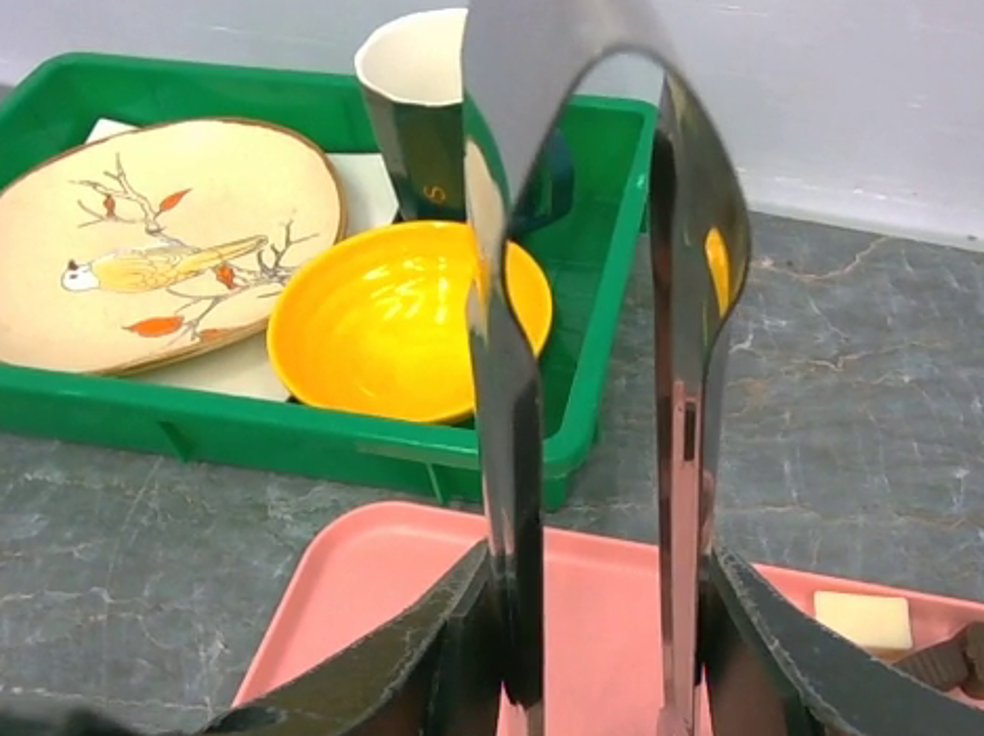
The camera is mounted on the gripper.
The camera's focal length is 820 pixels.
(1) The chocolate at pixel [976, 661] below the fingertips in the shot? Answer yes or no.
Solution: Yes.
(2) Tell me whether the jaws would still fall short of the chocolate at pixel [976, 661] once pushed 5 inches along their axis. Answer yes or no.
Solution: no
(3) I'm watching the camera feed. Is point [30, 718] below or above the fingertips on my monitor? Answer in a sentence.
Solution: Point [30, 718] appears below the fingertips in the 2D image.
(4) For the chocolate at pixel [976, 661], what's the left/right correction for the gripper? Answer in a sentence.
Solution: The off-center distance of the chocolate at pixel [976, 661] from the gripper centerline is 5 inches to the right.
